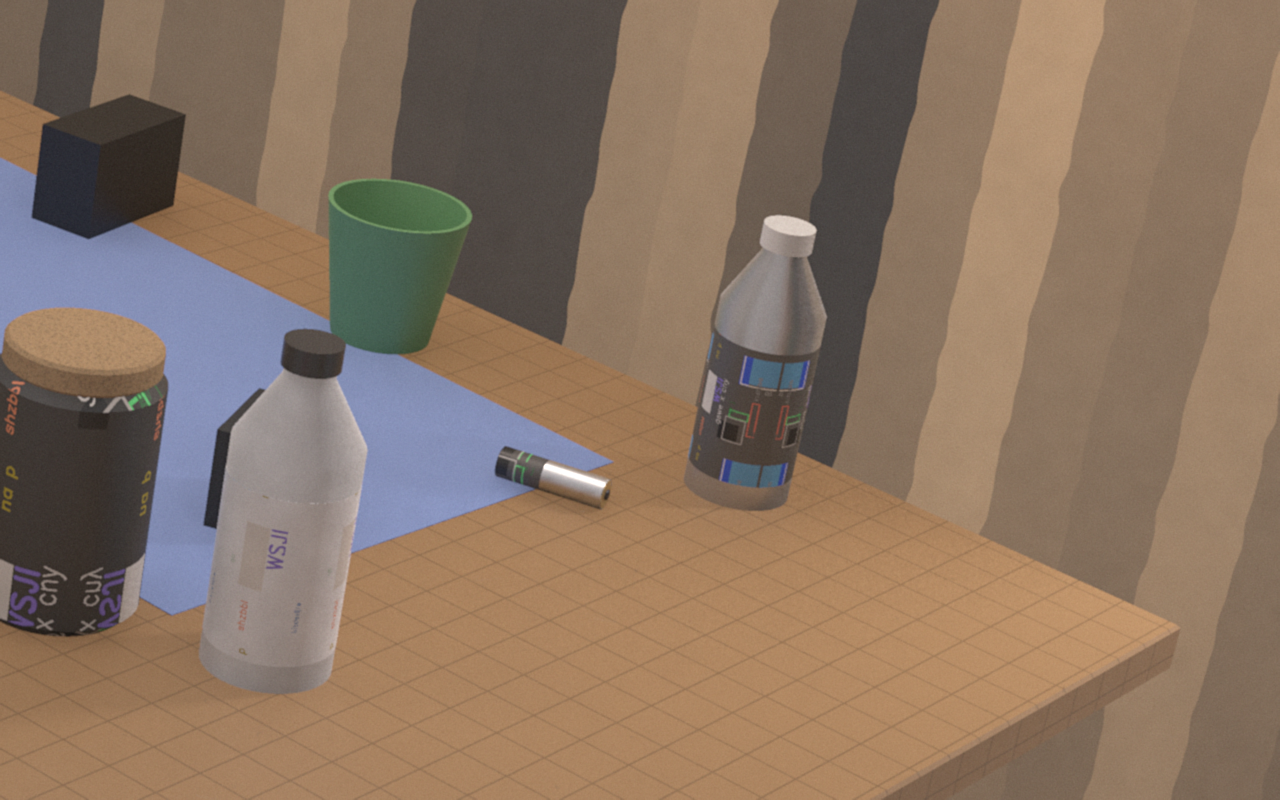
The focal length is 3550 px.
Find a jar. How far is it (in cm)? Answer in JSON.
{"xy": [77, 467], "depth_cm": 170.9}
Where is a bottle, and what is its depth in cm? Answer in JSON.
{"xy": [286, 526], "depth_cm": 170.2}
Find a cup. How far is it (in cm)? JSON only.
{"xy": [391, 261], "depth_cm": 212.0}
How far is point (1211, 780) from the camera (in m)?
2.299
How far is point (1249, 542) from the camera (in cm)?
224.5
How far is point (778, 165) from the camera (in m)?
2.395
